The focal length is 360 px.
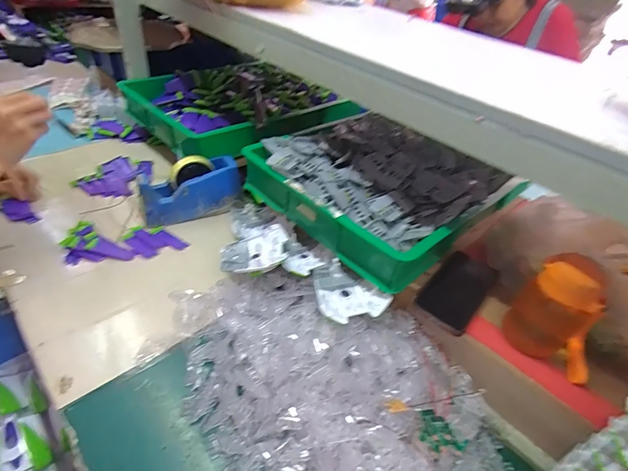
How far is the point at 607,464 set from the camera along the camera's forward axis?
0.335 m

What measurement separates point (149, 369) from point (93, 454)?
109 millimetres

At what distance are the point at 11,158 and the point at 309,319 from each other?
488 millimetres

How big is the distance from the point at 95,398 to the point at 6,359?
0.324 m

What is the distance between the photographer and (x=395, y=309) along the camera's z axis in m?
0.538

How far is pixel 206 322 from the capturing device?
55.9 centimetres

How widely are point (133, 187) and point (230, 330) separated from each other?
471 millimetres

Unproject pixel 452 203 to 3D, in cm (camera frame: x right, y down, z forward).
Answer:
(21.7, -5.0, 56.9)

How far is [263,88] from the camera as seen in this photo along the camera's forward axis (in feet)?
3.120

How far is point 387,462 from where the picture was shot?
381 millimetres

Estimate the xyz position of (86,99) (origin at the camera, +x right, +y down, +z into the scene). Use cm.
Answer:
(-65.0, -38.7, 103.8)

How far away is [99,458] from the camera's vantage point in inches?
16.23

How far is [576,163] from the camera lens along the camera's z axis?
1.170ft

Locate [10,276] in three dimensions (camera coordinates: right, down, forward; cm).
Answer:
(-48.5, 6.6, 58.3)

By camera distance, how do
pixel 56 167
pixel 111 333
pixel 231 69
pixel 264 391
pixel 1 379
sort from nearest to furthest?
pixel 264 391, pixel 111 333, pixel 1 379, pixel 56 167, pixel 231 69

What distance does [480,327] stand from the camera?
49.5cm

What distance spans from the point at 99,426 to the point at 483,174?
705mm

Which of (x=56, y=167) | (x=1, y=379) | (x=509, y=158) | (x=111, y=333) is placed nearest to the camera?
(x=509, y=158)

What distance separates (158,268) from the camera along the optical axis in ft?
2.093

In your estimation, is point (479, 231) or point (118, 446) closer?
point (118, 446)

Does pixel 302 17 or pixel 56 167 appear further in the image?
pixel 56 167

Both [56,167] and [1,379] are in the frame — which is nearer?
[1,379]

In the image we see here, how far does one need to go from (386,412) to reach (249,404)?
0.166 meters
